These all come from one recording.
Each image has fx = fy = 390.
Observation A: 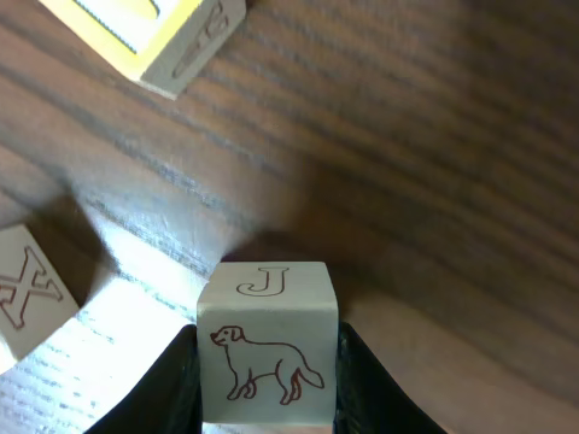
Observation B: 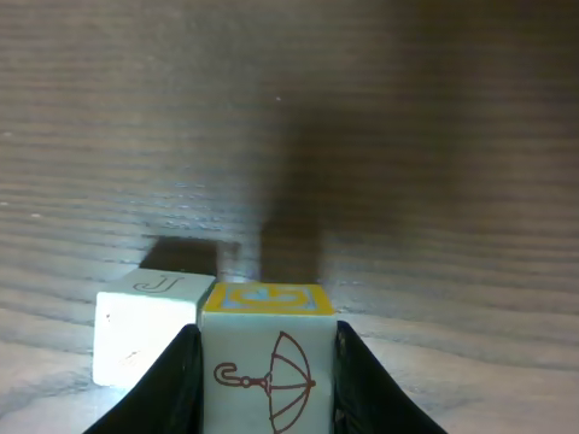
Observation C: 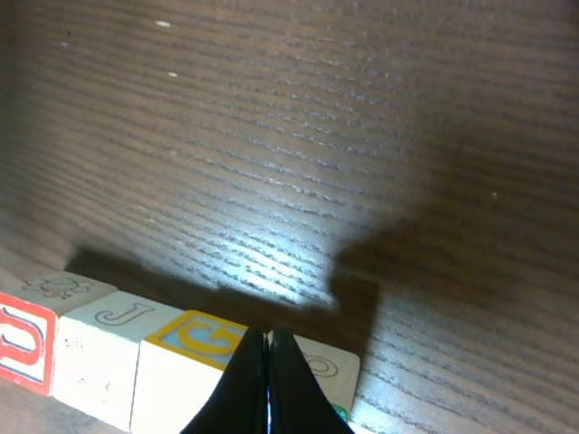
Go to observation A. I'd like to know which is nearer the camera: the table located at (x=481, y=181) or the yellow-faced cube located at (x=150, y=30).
The yellow-faced cube
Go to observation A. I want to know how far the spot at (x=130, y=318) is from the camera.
11.3 cm
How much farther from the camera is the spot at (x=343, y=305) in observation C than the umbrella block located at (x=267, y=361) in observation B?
4.0 cm
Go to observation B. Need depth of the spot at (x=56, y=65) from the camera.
13.3 cm
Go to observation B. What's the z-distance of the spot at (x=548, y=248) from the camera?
13.8 cm
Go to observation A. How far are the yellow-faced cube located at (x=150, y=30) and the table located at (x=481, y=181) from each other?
8.9 cm
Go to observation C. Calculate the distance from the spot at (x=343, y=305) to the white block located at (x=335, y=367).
1.8 cm
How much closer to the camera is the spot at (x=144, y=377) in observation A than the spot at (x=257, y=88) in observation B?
6.7 cm
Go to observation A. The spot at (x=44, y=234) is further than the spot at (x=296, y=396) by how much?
2.3 cm
